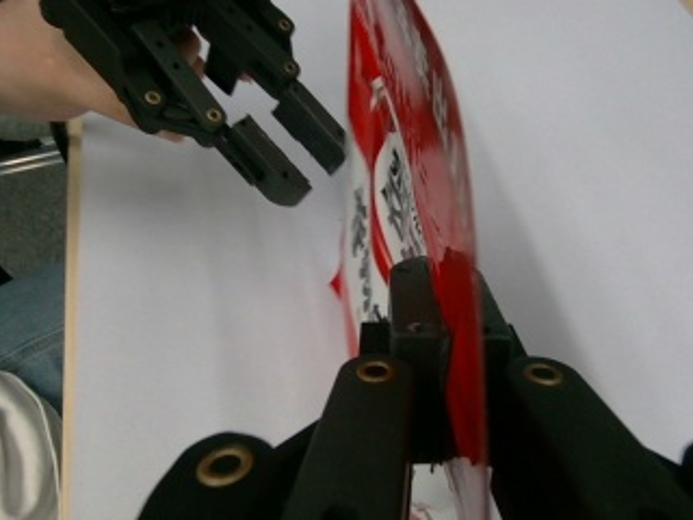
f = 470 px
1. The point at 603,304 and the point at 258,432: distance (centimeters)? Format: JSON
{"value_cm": 21.2}
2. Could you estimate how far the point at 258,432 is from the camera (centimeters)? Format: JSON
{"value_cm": 26.0}
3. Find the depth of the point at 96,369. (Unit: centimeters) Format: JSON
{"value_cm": 28.7}
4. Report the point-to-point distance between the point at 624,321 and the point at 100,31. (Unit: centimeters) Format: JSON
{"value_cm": 29.5}
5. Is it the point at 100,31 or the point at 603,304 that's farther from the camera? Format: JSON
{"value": "point at 603,304"}
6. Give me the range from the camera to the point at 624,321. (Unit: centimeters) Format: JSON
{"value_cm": 26.4}
